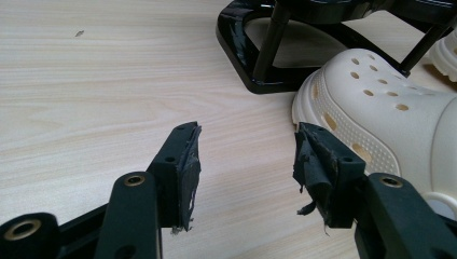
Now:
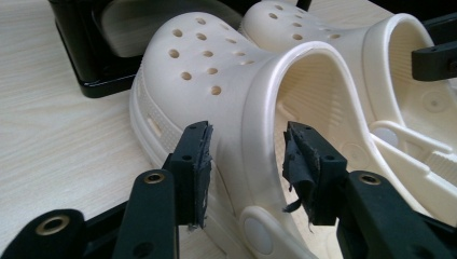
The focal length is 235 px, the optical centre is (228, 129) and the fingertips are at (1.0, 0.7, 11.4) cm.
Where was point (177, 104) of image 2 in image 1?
[362, 110]
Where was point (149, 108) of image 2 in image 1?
[329, 109]
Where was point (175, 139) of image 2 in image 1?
[353, 135]
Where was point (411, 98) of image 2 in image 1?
out of view
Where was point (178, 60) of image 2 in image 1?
[359, 81]
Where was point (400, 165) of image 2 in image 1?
out of view
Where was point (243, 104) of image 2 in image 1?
[437, 120]
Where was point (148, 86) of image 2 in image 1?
[331, 93]
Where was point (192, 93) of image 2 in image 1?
[377, 105]
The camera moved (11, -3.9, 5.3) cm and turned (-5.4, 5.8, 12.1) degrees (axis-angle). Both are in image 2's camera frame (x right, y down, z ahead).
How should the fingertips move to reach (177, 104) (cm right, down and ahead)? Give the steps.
Match in image 1: (362, 110)
Lens distortion: small
Corrected for the turn = (362, 110) rotated by (5.4, -5.8, -12.1) degrees = (325, 65)
Disparity in x = 325 − 177 = 148 px
Pixels from centre = 325 − 228 = 97 px
Depth = (focal length × move right − pixels from centre × move ahead) / disparity = (235 × 11 − 97 × 5.3) / 148 = (2585 − 514.1) / 148 = 2070.9 / 148 = 14.0 cm
Right of the camera = (x − centre x) × depth / focal length = (177 − 228) × 14.0 / 235 = -3.0 cm
Down from the camera = (y − centre y) × depth / focal length = (104 − 129) × 14.0 / 235 = -1.5 cm
Offset = (right, down, depth) − fingertips = (-3.0, -1.5, 14.0) − (1.0, 0.7, 11.4) = (-4.0, -2.2, 2.6) cm
Is that point where the fingertips would close? no
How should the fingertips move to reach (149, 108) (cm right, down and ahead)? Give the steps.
Match in image 1: (329, 109)
Lens distortion: small
Corrected for the turn = (329, 109) rotated by (5.4, -5.8, -12.1) degrees = (295, 70)
Disparity in x = 295 − 149 = 146 px
Pixels from centre = 295 − 228 = 67 px
Depth = (focal length × move right − pixels from centre × move ahead) / disparity = (235 × 11 − 67 × 5.3) / 146 = (2585 − 355.1) / 146 = 2229.9 / 146 = 15.3 cm
Right of the camera = (x − centre x) × depth / focal length = (149 − 228) × 15.3 / 235 = -5.1 cm
Down from the camera = (y − centre y) × depth / focal length = (108 − 129) × 15.3 / 235 = -1.4 cm
Offset = (right, down, depth) − fingertips = (-5.1, -1.4, 15.3) − (1.0, 0.7, 11.4) = (-6.1, -2.1, 3.9) cm
Is that point where the fingertips would close? no
